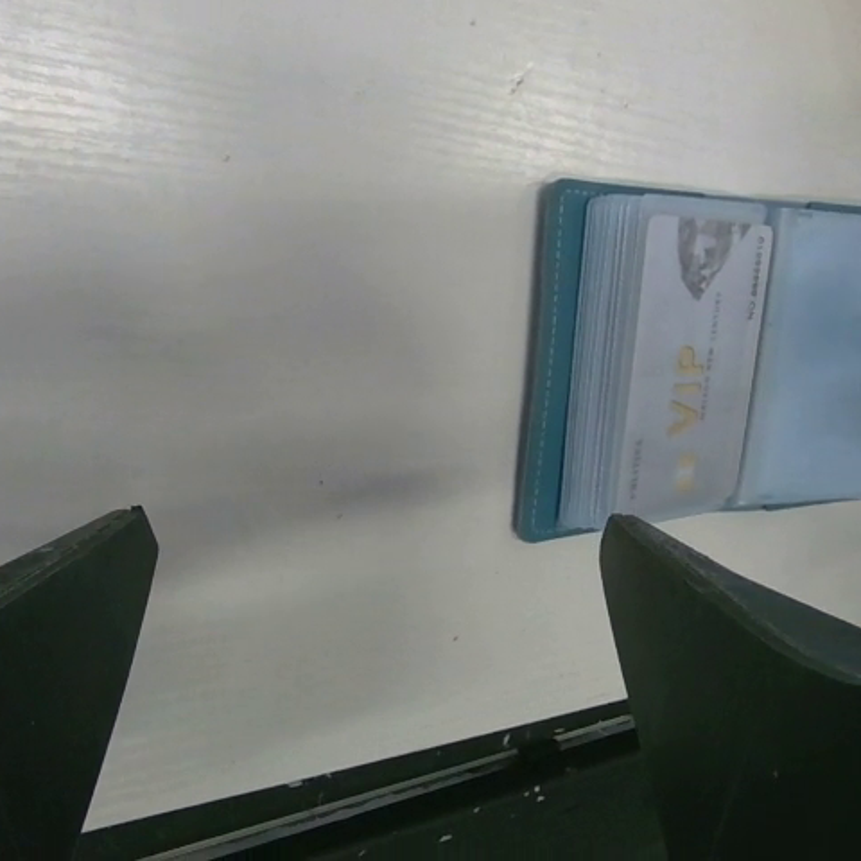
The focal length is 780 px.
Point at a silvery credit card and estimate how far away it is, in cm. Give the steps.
Pixel: (707, 252)
Edge pixels: (675, 515), (711, 219)
Span in pixels = √((711 − 675)² + (515 − 219)²) = 298 px
Real span ≈ 8.8 cm
Depth = focal length × real span ÷ span in pixels = 780 × 8.8 ÷ 298 = 23.0 cm
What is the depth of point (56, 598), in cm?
10.8
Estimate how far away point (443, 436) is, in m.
0.216
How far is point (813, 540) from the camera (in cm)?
30.3
